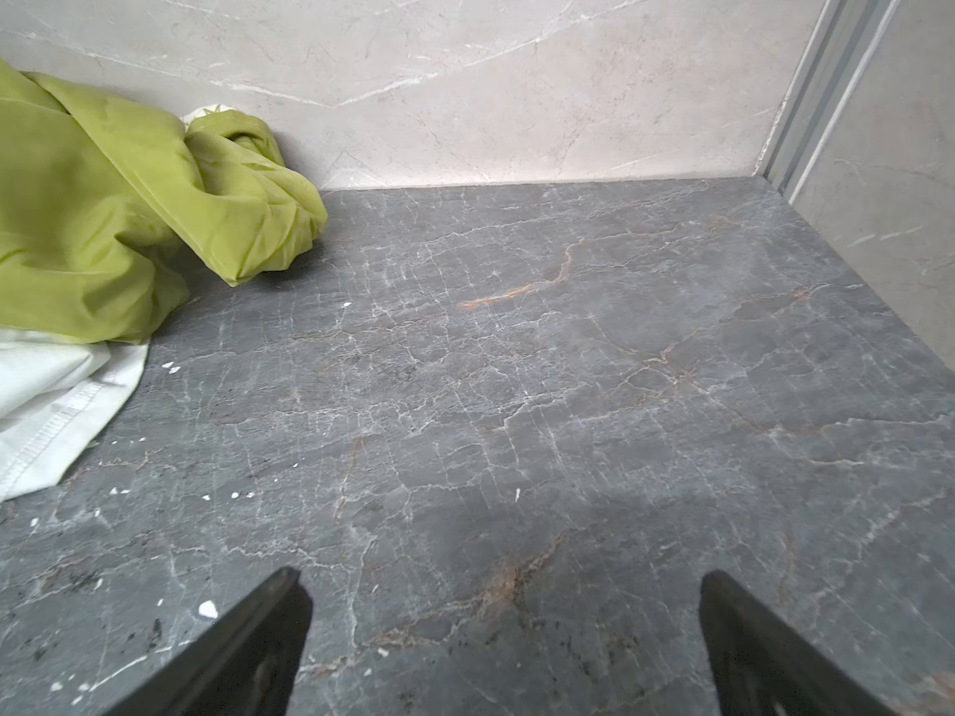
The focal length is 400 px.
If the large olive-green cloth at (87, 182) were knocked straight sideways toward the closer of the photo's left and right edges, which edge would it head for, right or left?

left

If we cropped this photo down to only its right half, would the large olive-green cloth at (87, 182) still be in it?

no

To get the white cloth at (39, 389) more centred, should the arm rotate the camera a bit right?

no

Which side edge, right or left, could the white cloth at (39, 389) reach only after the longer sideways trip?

right

